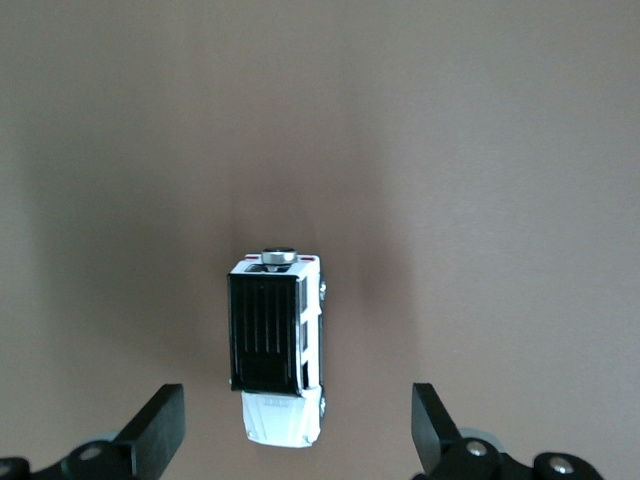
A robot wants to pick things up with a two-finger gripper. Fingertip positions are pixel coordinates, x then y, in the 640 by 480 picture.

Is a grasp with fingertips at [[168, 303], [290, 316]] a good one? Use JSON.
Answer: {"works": false, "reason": "finger_hits_object"}

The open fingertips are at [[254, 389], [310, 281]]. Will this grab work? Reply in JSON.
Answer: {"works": false, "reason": "too_narrow"}

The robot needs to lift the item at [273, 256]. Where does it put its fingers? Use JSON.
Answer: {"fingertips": [[223, 333], [342, 343]]}

